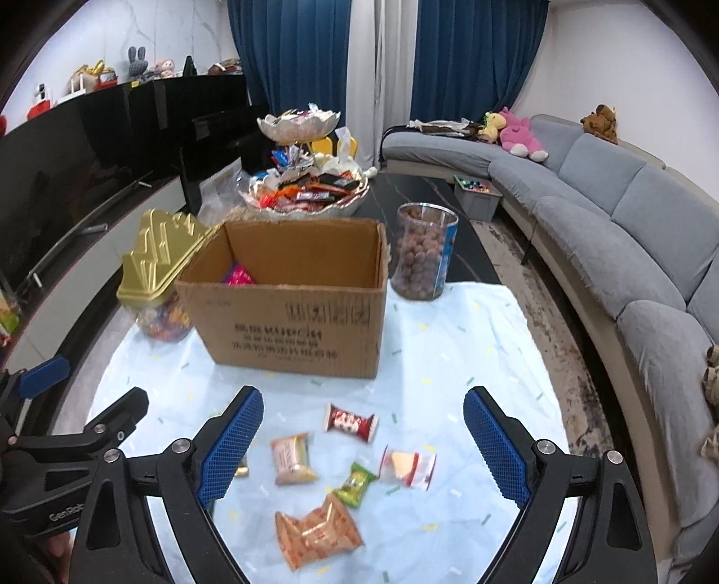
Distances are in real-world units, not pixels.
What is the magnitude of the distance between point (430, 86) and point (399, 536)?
9.299 ft

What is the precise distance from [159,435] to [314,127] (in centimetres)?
62.8

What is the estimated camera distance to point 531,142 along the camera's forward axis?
160.7 centimetres

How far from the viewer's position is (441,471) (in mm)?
262

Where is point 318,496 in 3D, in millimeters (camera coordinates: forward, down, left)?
(241, 197, 48)

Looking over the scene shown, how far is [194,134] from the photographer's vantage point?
3.804ft

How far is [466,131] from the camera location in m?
1.738

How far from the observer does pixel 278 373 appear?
1.156ft

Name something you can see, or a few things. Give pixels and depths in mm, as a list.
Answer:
- orange crimped packet (317, 530): 186 mm
- white-and-red packet (406, 467): 258 mm
- red wrapped candy (350, 422): 291 mm
- small green candy (355, 484): 241 mm
- box (292, 323): 278 mm
- pink biscuit packet (292, 458): 246 mm

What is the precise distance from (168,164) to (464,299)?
1.889 m

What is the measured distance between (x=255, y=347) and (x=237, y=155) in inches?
75.87

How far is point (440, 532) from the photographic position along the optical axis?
0.208 meters

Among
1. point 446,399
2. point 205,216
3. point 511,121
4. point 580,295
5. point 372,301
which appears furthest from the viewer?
point 511,121

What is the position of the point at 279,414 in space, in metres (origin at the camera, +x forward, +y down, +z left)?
(0.310, 0.129, 0.104)

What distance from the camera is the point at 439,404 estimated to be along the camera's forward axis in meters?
0.325

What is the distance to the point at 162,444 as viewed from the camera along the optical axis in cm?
25.6

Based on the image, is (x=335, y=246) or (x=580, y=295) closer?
(x=335, y=246)

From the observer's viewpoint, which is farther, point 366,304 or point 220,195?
point 220,195
